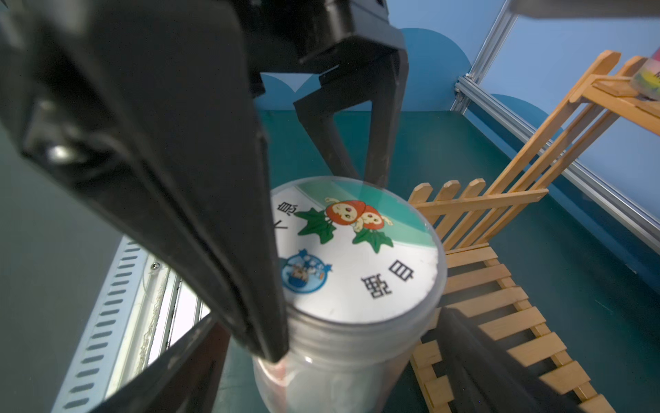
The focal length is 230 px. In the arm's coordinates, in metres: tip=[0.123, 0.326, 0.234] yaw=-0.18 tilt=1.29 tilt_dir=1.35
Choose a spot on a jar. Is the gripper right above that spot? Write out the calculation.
Jar: pixel (363, 265)
Where the gripper would land: (332, 326)
Error right in the image ≈ 0.006 m
Error up in the image ≈ 0.008 m
Image right, in the arm's axes = (cos(yaw), sin(yaw)) = (cos(-0.18), sin(-0.18)) = (0.984, -0.179)
Image up, in the arm's axes = (-sin(yaw), cos(yaw)) = (0.179, 0.984)
Move = error right · image right + error up · image up = 0.006 · (0.984, -0.179) + 0.008 · (0.179, 0.984) = (0.007, 0.007) m
New position = tip + move = (0.123, 0.326) + (0.007, 0.007) = (0.130, 0.333) m
Length of the move = √(0.007² + 0.007²) = 0.010 m
Lined up (within 0.02 m)? 0.010 < 0.02, so yes
